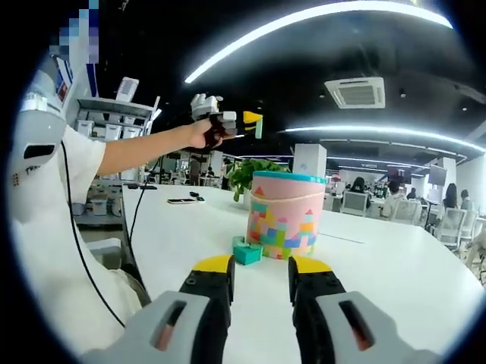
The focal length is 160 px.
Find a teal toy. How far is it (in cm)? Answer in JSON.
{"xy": [247, 251], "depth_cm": 31.8}
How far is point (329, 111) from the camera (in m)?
2.997
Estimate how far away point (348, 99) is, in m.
2.115
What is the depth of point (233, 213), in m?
0.784
